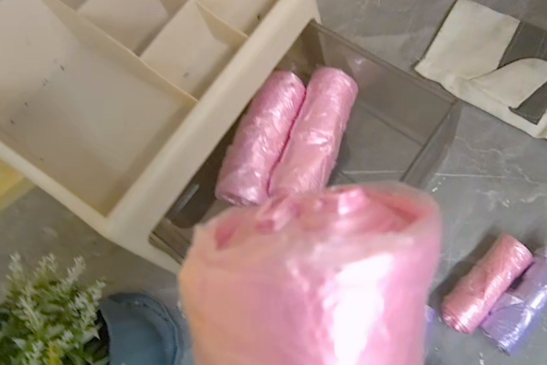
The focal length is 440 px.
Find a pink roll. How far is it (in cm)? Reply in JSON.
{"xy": [301, 175], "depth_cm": 30.6}
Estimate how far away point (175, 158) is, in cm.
26.1
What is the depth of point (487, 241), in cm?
47.2
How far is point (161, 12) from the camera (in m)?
0.319
